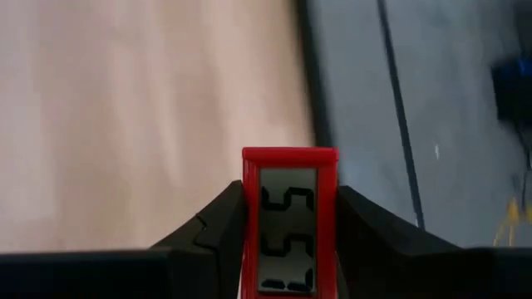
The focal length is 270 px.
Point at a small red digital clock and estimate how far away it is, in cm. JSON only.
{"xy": [291, 174], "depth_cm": 9.6}
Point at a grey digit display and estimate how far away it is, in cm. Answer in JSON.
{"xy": [287, 195], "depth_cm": 9.5}
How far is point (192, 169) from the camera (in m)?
0.251
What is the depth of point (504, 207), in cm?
203.8
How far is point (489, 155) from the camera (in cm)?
199.7
